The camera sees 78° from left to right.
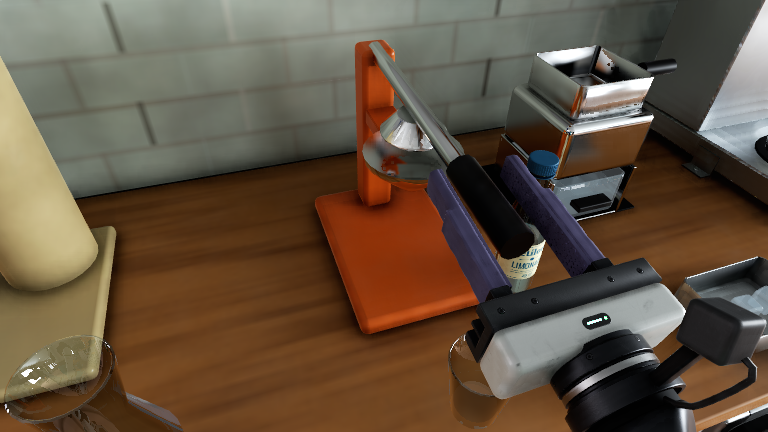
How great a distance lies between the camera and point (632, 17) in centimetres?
92.2

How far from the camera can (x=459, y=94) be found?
90.1cm

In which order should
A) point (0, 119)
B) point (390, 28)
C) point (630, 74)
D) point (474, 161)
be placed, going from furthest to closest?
point (390, 28) > point (630, 74) > point (0, 119) > point (474, 161)

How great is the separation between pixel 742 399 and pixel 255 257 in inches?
24.52

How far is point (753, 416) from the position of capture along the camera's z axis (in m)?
0.567

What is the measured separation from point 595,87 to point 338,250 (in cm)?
40.3

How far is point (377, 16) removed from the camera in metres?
0.756

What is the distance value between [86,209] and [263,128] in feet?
1.014

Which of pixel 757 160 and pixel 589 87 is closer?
pixel 589 87

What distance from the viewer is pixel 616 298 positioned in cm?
30.2

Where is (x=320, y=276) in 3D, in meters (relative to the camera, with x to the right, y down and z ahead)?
(-0.088, 0.084, 0.656)

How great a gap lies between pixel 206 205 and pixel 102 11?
0.998 ft

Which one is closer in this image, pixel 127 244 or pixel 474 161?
pixel 474 161

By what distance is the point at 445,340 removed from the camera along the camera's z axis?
0.579m

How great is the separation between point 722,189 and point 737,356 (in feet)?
2.498

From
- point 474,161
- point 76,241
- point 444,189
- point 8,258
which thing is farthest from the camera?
point 76,241

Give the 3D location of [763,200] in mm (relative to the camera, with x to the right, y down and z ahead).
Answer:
(627, -26, 779)

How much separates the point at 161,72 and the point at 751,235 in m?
0.938

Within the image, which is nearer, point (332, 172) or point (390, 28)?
point (390, 28)

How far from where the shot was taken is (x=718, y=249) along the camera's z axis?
712 millimetres

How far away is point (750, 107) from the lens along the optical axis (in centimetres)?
87.4

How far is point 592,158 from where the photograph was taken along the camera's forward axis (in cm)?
67.1

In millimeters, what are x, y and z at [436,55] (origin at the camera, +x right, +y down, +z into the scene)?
(93, -283, 833)
